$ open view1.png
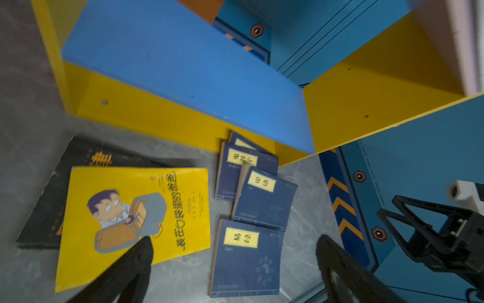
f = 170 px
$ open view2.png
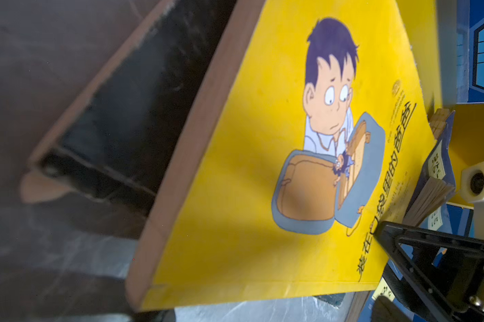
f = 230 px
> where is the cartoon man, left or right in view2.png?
right
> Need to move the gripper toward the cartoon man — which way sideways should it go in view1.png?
left
